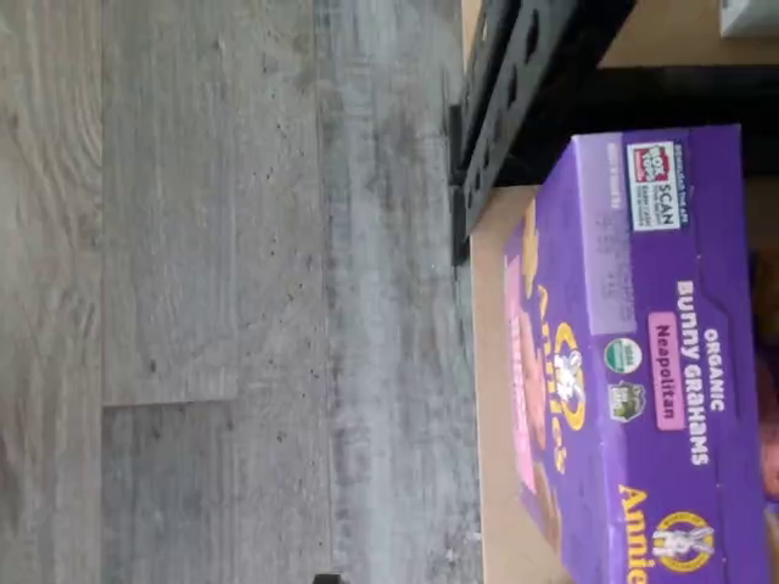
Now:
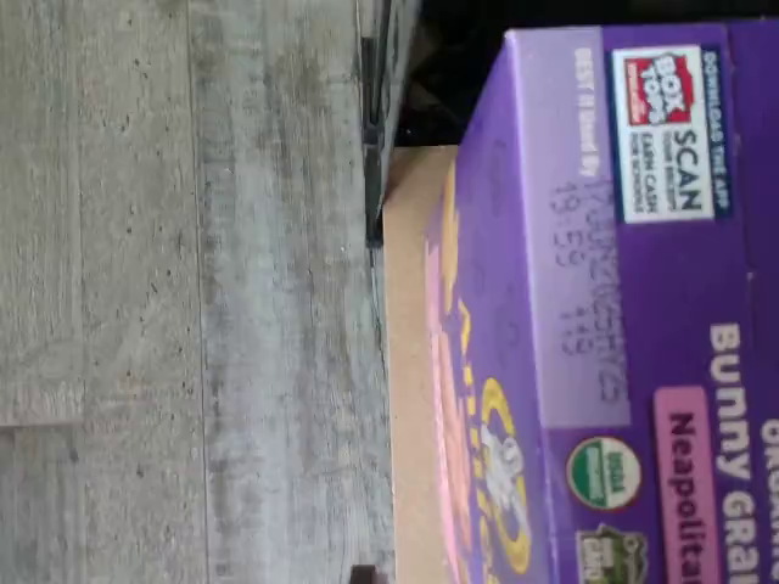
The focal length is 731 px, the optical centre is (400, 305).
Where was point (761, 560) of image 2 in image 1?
[705, 399]
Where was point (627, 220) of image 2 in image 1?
[635, 230]
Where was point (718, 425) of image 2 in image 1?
[682, 331]
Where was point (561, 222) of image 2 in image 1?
[601, 231]
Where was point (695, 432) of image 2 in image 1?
[670, 335]
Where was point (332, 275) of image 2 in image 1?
[425, 287]
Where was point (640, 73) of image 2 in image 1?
[642, 156]
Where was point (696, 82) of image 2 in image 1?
[670, 160]
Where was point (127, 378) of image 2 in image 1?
[270, 366]
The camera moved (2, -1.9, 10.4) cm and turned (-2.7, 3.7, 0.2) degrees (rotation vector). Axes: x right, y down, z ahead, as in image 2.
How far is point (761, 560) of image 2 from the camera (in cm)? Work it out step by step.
In image 1: (705, 399)
Lens distortion: small
Without the rotation = (705, 399) rotated by (2.7, -3.7, -0.2) degrees = (650, 361)
Parallax in y = 361 − 560 = -199 px
Pixels from centre = 361 − 305 = 56 px
Depth = (focal length × move down − pixels from centre × move ahead) / parallax = (731 × (-1.9) − 56 × 10.4) / (-199) = (-1388.9 − 582.4) / (-199) = -1971.3 / (-199) = 9.9 cm
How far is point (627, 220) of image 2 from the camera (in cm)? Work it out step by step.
In image 1: (635, 230)
Lens distortion: small
Without the rotation = (635, 230) rotated by (2.7, -3.7, -0.2) degrees = (585, 196)
Parallax in x = 585 − 627 = -42 px
Pixels from centre = 585 − 400 = 185 px
Depth = (focal length × move right − pixels from centre × move ahead) / parallax = (731 × 2 − 185 × 10.4) / (-42) = (1462 − 1924) / (-42) = -462 / (-42) = 11.0 cm
